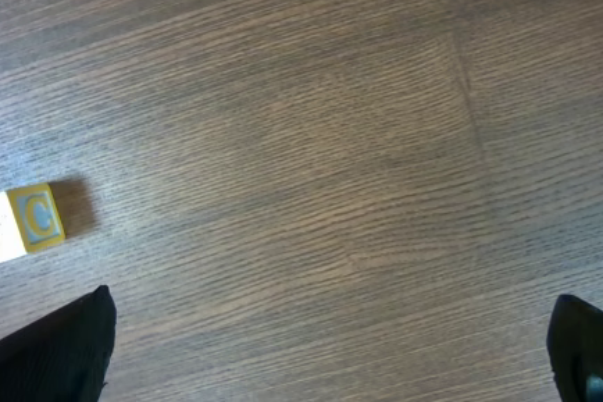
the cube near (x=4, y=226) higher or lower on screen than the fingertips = higher
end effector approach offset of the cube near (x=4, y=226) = 90 millimeters
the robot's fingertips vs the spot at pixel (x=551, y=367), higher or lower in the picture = higher
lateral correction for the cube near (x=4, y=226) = left
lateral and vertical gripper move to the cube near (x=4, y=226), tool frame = 143 millimeters left, then 39 millimeters down
